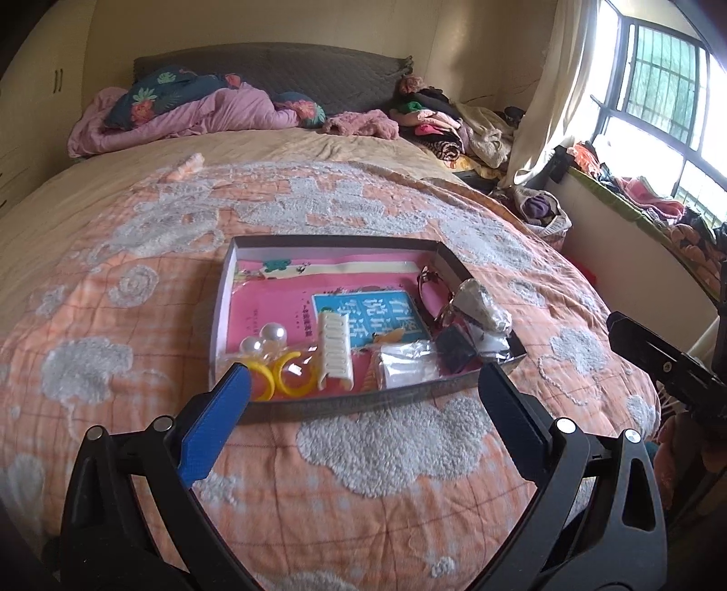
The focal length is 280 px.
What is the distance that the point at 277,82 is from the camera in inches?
57.57

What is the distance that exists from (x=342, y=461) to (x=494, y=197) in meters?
1.718

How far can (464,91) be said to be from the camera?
6.113ft

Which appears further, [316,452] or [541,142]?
[541,142]

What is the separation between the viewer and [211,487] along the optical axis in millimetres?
146

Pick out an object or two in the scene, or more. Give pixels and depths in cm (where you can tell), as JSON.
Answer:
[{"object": "bracelet", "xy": [433, 288]}, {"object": "cream hair clip", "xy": [336, 353], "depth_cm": 21.8}, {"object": "shallow open box", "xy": [339, 242], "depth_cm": 37.2}]

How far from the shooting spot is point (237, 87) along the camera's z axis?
126.5 cm

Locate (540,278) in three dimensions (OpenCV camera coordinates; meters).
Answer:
(0.348, -0.023, 0.472)

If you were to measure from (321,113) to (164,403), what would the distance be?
1.556 m

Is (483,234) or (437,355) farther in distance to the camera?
(483,234)

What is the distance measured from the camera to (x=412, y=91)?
62.91 inches

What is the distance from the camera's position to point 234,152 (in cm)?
81.2

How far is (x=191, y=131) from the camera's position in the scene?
1043 mm

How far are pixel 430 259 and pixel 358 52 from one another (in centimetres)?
201.4

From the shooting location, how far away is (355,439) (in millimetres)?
206

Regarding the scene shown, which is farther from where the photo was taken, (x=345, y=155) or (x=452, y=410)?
(x=345, y=155)

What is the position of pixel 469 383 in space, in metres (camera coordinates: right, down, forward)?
(0.101, 0.089, 0.244)

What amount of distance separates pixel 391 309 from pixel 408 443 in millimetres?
156
